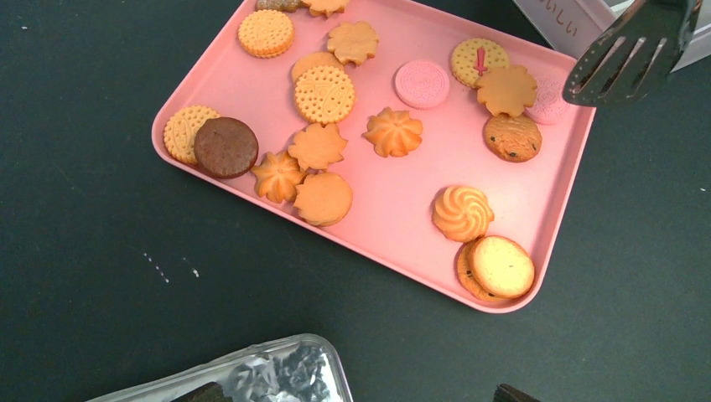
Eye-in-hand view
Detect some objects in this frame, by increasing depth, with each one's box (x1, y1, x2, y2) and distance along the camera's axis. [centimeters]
swirl cookie: [468, 236, 535, 298], 23.5 cm
swirl cookie: [456, 243, 503, 302], 24.3 cm
swirl cookie: [433, 186, 495, 243], 24.8 cm
swirl cookie: [293, 173, 353, 227], 25.1 cm
chocolate cookie: [195, 117, 258, 178], 25.7 cm
pink tray: [153, 0, 594, 313], 26.0 cm
flower-shaped cookie: [252, 152, 306, 204], 26.1 cm
flower-shaped cookie: [288, 123, 348, 171], 26.5 cm
chocolate cookie: [484, 114, 542, 162], 27.1 cm
flower-shaped cookie: [363, 107, 423, 157], 27.3 cm
round yellow cookie: [163, 106, 221, 164], 27.5 cm
swirl cookie: [295, 65, 356, 125], 28.0 cm
flower-shaped cookie: [475, 65, 537, 117], 28.2 cm
pink round cookie: [525, 74, 570, 125], 28.5 cm
pink round cookie: [395, 59, 449, 109], 29.2 cm
round yellow cookie: [450, 38, 510, 88], 29.7 cm
flower-shaped cookie: [327, 21, 379, 65], 29.8 cm
round yellow cookie: [237, 10, 295, 59], 30.6 cm

